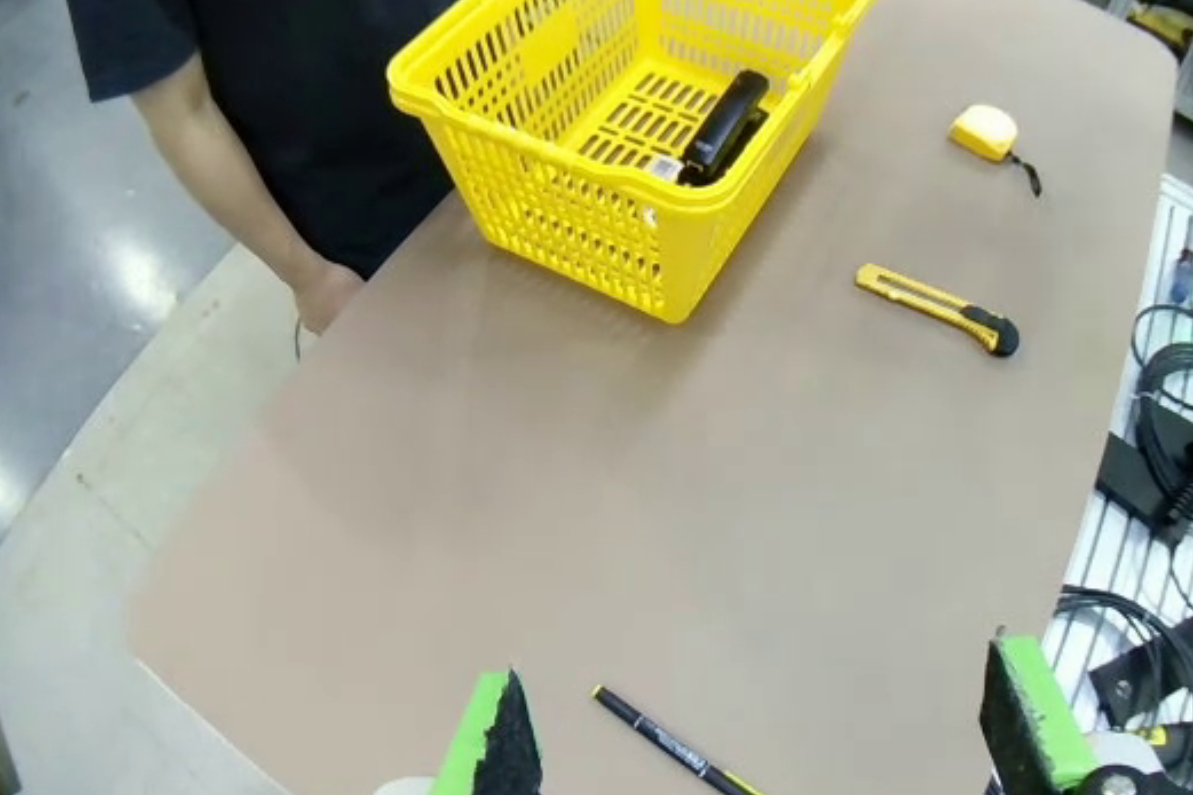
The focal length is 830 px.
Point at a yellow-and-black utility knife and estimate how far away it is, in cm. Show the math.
Position in the image: (974, 319)
Edge pixels: (862, 267), (1017, 345)
Size in pixels = sqrt((1017 - 862)^2 + (345 - 267)^2) = 174 px
Actual size: about 14.4 cm
Distance from the camera = focal length * actual size / size in pixels = 830 * 14.4 / 174 = 68.7 cm
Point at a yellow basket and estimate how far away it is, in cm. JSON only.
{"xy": [578, 67], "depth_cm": 68.4}
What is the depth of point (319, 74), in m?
0.626
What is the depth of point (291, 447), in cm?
57.4
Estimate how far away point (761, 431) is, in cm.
60.3
